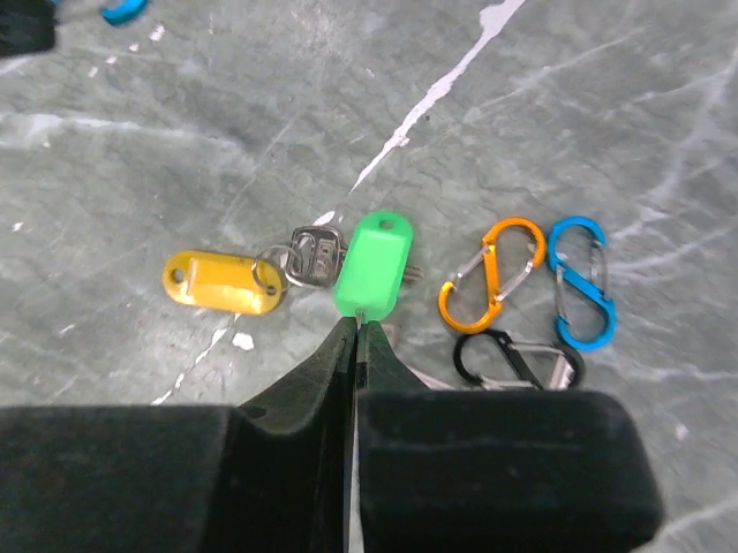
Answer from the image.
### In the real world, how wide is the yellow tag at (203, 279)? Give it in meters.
0.022m

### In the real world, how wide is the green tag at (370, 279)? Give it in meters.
0.021m

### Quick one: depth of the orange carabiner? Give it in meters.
0.171m

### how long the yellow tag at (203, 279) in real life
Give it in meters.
0.050m

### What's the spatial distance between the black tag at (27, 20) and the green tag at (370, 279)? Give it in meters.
0.116m

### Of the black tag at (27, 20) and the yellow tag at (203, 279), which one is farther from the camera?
The yellow tag

